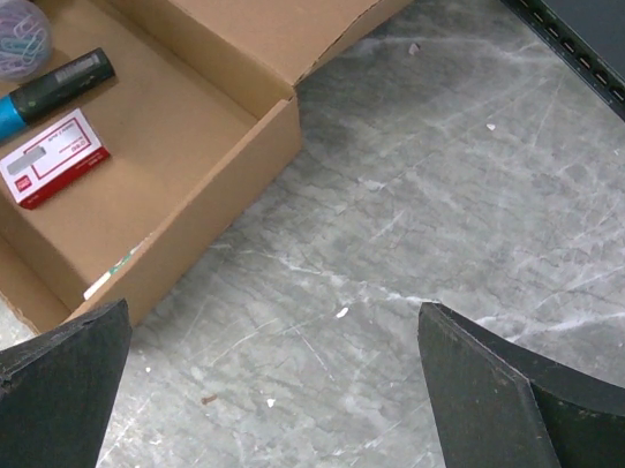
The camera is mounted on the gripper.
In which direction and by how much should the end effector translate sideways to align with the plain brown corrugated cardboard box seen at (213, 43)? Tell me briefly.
Maybe 4.4cm to the left.
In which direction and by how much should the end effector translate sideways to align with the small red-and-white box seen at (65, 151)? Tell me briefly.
Maybe 14.9cm to the left.
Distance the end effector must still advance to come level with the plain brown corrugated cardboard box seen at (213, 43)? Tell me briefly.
Estimated 21.4cm.
